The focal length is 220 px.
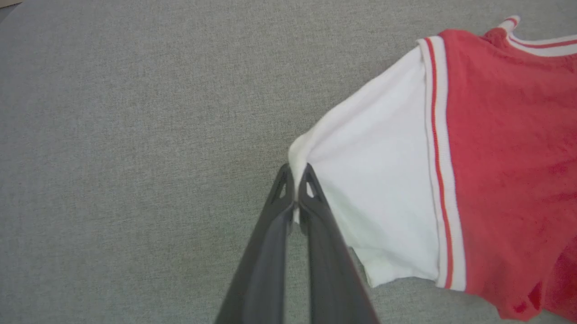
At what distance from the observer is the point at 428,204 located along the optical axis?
0.484 ft

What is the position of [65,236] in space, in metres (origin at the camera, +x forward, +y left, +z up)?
(0.165, 0.177, -0.067)

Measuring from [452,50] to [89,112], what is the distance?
291mm

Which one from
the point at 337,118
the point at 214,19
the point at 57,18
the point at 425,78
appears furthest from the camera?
the point at 57,18

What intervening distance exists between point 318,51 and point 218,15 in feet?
0.312

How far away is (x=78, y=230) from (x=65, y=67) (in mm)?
150

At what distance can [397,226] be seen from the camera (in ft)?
0.465

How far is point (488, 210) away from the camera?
14.3 cm

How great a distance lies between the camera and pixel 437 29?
0.176 m

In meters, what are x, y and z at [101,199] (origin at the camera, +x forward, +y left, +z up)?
(0.166, 0.145, -0.037)

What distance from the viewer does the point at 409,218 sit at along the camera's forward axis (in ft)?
0.473

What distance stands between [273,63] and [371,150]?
10.2 cm

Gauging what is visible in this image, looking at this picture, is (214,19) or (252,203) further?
(214,19)

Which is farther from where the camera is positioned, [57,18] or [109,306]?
[57,18]

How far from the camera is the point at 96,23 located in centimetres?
20.1

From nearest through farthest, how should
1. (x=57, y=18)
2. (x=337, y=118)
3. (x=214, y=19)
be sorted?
(x=337, y=118) < (x=214, y=19) < (x=57, y=18)

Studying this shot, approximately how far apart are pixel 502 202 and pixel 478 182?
0.021 metres

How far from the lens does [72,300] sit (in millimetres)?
157

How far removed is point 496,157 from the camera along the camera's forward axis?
5.86 inches

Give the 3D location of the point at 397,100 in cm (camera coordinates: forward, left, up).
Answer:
(15.3, -7.7, 3.7)

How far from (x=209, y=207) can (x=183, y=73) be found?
11.2cm

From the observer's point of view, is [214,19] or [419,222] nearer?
[419,222]

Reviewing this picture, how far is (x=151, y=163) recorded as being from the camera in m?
0.168
